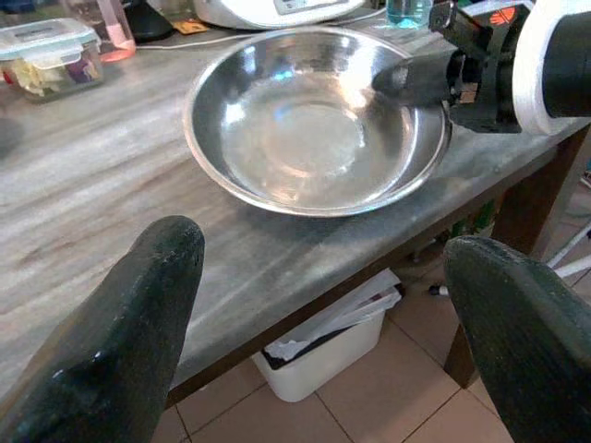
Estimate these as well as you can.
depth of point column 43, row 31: 43 cm.
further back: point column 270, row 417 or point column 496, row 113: Point column 270, row 417.
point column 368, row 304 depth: 74 cm.
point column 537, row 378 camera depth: 6 cm.
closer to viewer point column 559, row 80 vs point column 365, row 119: Point column 559, row 80.
